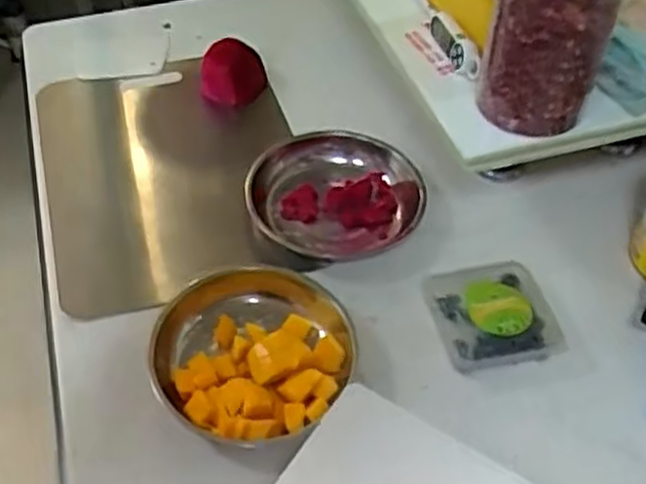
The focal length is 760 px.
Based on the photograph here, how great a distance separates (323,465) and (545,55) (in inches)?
14.77

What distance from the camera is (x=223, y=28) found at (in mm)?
1073

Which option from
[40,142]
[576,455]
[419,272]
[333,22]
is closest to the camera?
[576,455]

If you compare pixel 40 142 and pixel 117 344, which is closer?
pixel 117 344

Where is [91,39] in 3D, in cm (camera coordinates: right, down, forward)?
(-32.7, -28.7, 105.0)

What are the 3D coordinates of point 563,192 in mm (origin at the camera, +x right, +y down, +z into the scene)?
(269, -56, 887)

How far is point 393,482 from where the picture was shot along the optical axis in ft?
1.613

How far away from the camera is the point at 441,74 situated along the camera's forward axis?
76.9 cm

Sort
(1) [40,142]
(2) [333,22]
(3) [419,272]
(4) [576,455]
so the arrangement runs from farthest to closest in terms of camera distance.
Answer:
(2) [333,22], (1) [40,142], (3) [419,272], (4) [576,455]

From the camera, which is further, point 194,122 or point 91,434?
point 194,122

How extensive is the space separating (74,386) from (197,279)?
15.6 cm

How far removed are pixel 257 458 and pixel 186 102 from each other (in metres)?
0.524

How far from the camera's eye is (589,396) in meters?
0.710

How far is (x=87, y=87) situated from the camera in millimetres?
997

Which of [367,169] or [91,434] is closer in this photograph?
[91,434]

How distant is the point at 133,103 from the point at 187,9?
179 mm

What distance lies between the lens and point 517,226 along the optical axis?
870mm

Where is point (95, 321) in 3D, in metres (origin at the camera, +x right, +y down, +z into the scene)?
(-0.226, 0.080, 0.742)

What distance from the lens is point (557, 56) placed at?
2.093 feet

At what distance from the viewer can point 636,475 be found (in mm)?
662

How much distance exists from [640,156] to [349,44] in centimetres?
40.0

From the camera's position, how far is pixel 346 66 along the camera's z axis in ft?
3.474

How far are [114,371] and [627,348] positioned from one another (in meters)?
0.484
